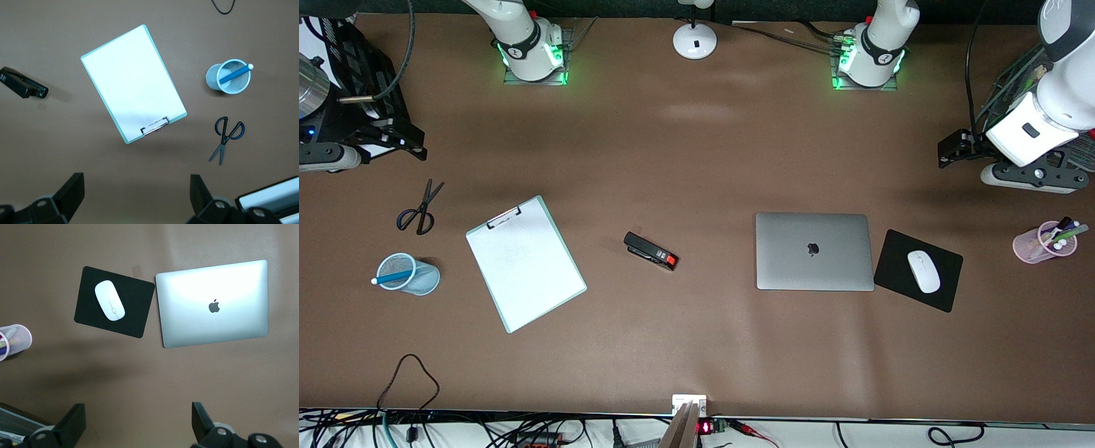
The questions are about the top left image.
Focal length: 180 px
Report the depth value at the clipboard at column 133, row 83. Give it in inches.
about 22.2 in

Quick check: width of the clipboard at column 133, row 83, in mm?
about 222 mm

